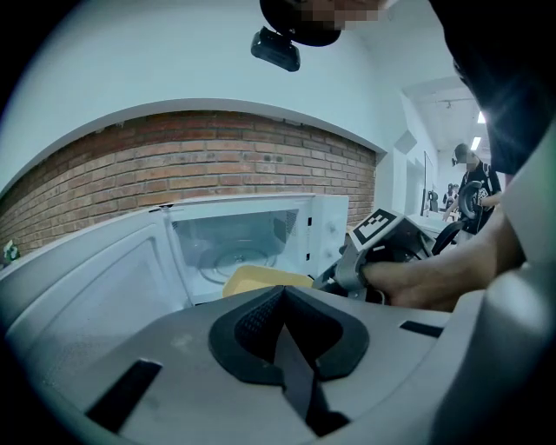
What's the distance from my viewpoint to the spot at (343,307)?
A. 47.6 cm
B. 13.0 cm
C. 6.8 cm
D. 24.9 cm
C
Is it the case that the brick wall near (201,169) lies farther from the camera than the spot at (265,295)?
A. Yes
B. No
A
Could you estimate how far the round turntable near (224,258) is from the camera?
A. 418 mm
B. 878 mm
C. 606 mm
A
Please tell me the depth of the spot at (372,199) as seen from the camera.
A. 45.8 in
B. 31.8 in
A
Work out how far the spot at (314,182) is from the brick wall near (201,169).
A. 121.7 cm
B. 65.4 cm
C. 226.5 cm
B
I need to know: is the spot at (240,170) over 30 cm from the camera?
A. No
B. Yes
B
